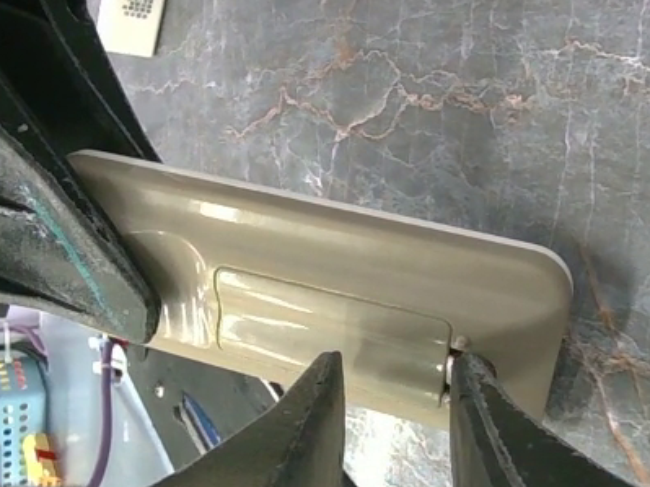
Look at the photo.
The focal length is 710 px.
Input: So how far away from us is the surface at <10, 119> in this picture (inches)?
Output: 6 inches
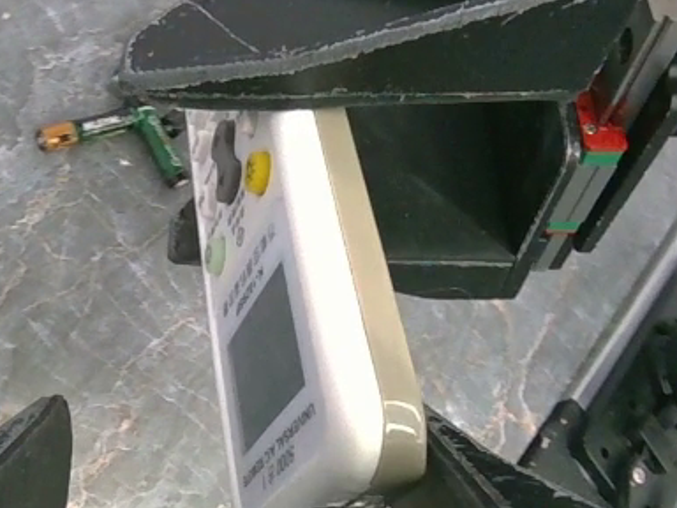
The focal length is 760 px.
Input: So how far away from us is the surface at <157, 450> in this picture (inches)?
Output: 11 inches
